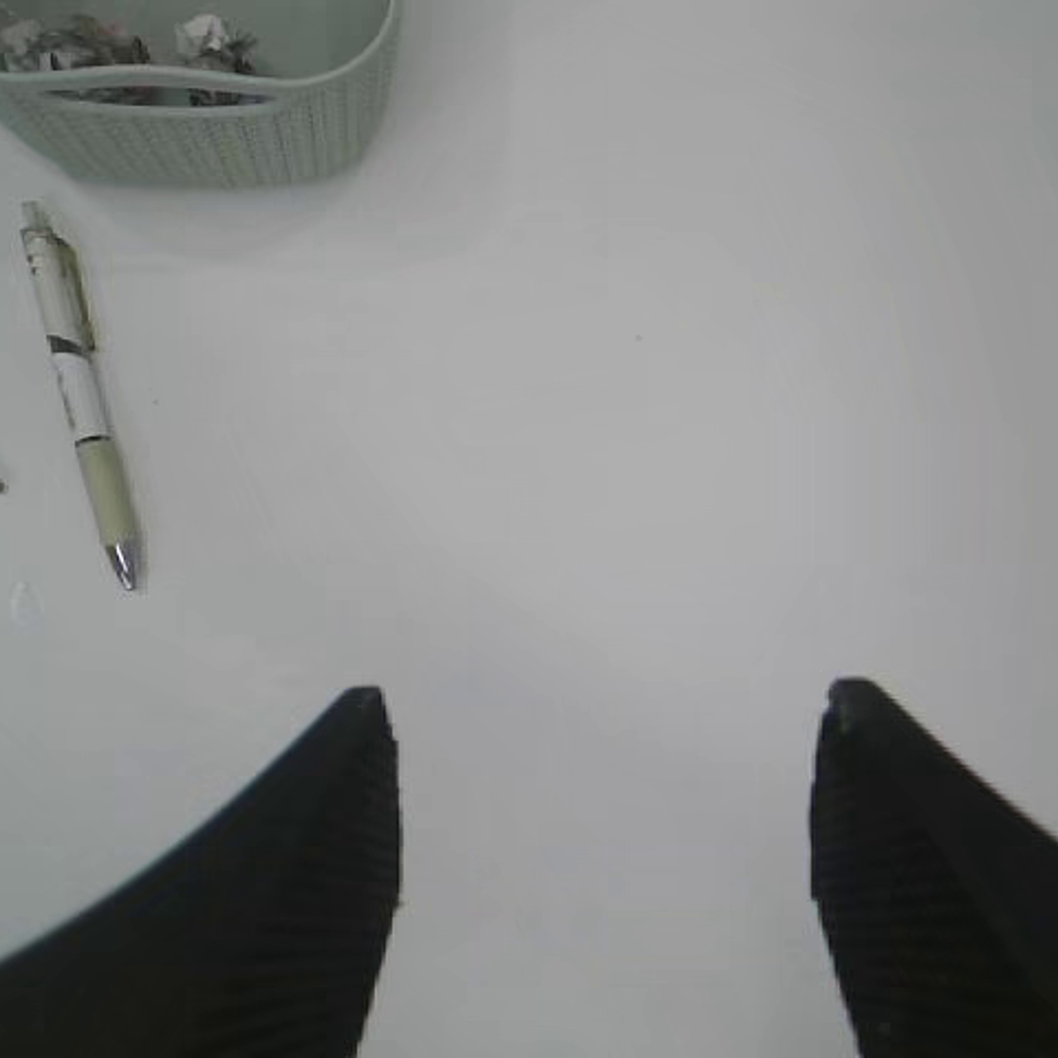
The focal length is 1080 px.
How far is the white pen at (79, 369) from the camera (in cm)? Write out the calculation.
Physical span ≈ 15.0 cm
Opposite edges: (38, 205), (134, 587)
Apparent span = √((134 − 38)² + (587 − 205)²) = 394 px
Depth = focal length × physical span ÷ apparent span = 1080 × 15.0 ÷ 394 = 41.1 cm
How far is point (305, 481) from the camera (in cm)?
40.6
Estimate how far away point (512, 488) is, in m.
0.419
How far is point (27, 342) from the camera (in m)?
0.400
